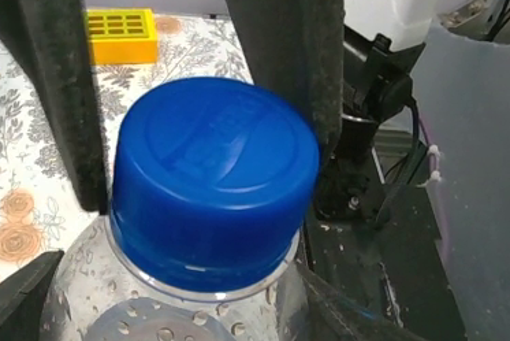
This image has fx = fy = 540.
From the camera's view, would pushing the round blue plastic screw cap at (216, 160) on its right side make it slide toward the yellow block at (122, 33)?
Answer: Yes.
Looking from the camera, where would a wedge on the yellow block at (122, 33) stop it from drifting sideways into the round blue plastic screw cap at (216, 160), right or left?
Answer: Right.
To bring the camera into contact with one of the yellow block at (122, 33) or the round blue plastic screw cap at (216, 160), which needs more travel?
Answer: The yellow block.
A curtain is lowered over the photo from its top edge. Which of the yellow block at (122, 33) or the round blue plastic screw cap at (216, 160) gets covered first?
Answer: The yellow block.
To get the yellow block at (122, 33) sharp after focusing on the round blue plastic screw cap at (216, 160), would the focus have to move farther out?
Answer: Yes.
